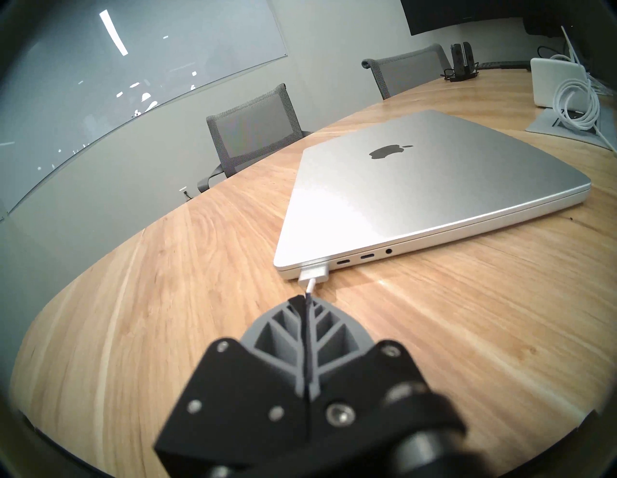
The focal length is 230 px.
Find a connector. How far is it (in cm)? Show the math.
Position in the image: (320, 271)
Opposite edges: (298, 279), (328, 269)
Size in the image = sqrt((328 - 298)^2 + (279 - 269)^2) = 32 px
Physical size: about 2.0 cm
Distance = focal length * physical size / size in the image = 230 * 2.0 / 32 = 14.4 cm
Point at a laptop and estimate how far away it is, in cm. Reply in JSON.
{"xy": [429, 178], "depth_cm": 17.8}
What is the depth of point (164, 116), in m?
1.78
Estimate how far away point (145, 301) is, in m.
0.21
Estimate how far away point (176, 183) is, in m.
2.00
